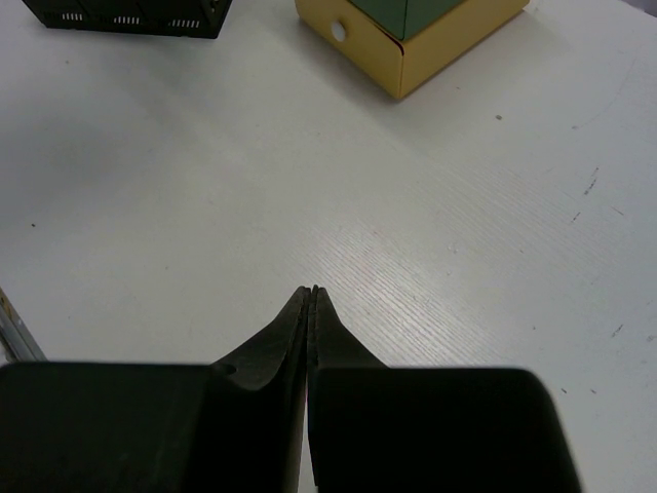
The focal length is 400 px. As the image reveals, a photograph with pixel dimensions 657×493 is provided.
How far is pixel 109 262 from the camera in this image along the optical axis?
1.309 feet

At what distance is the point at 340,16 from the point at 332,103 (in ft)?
0.279

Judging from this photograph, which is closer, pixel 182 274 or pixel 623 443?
pixel 623 443

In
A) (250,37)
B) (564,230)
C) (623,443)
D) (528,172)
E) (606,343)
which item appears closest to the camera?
(623,443)

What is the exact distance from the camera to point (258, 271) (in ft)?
1.243

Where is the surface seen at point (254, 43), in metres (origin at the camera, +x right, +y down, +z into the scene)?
(-0.092, -0.256, 0.489)

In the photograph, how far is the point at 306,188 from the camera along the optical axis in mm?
406

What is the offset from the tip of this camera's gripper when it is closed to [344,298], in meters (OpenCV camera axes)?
(0.020, 0.024, 0.211)

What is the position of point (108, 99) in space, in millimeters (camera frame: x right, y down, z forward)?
(-266, -185, 481)

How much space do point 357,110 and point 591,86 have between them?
24.5 cm

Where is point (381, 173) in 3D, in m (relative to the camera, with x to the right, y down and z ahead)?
(0.053, -0.080, 0.403)

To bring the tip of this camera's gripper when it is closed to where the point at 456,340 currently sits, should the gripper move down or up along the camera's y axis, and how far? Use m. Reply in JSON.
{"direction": "down", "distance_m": 0.057}

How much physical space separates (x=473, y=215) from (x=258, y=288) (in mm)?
212

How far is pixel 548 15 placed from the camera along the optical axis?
45.5cm

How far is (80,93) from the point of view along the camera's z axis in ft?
1.605

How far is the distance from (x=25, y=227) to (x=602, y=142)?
23.60 inches

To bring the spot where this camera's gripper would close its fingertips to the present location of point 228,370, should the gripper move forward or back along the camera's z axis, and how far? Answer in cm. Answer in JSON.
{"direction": "back", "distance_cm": 7.6}

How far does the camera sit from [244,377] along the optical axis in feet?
0.228

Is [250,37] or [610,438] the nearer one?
[610,438]

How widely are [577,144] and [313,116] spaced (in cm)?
26.9

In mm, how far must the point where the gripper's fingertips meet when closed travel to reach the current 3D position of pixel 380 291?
217

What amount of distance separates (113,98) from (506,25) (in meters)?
0.471

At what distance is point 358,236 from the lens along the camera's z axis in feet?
1.249

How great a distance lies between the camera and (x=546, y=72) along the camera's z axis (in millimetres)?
427

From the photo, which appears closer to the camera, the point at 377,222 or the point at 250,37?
the point at 377,222

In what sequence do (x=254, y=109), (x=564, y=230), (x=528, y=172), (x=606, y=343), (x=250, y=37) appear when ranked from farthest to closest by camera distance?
(x=250, y=37)
(x=254, y=109)
(x=528, y=172)
(x=564, y=230)
(x=606, y=343)

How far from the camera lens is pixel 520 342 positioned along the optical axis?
1.085 ft
